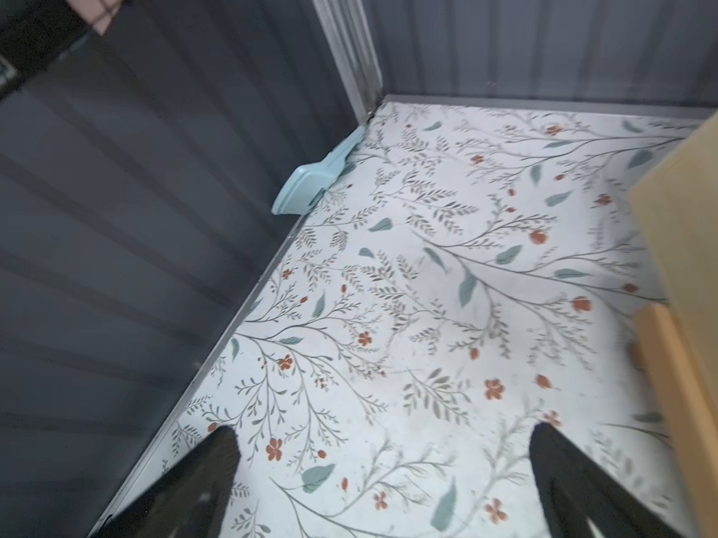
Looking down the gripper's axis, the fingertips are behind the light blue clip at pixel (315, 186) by 34.1 cm.
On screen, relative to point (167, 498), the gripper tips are higher.
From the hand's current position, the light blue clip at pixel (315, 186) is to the left.
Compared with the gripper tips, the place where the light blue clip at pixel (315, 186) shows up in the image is higher.
